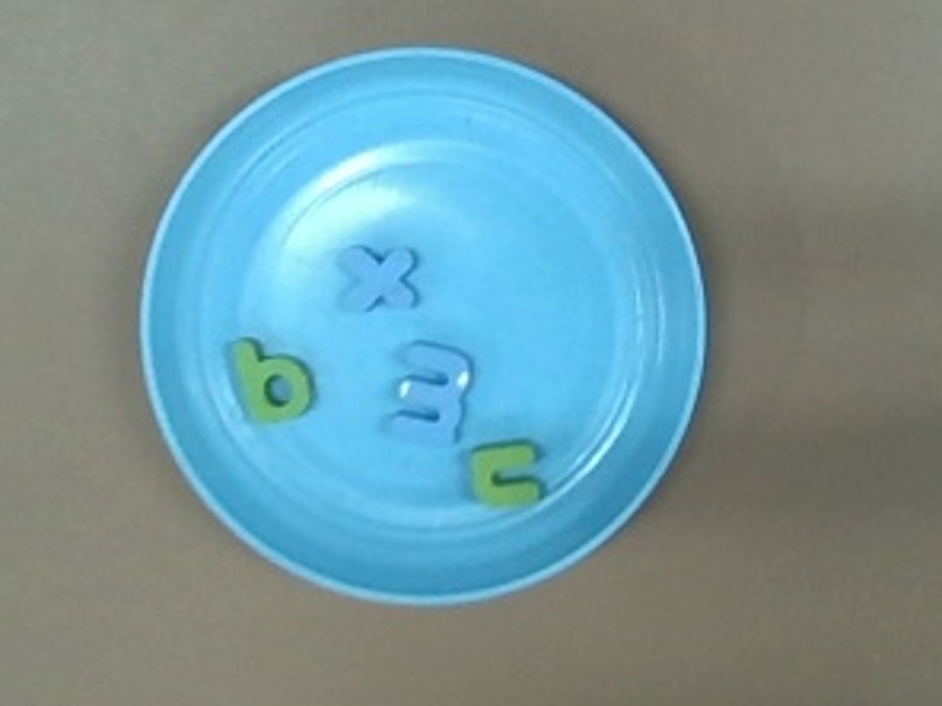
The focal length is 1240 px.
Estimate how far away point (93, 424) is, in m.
0.468
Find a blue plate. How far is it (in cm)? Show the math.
Position in the image: (424, 319)
Edge pixels: (225, 128), (621, 523)
Size in the image = sqrt((621 - 225)**2 + (523 - 128)**2) = 559 px
Physical size ~ 20.0 cm
Depth = focal length * physical size / size in the image = 1240 * 20.0 / 559 = 44.4 cm
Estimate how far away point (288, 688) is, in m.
0.487
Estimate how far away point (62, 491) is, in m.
0.472
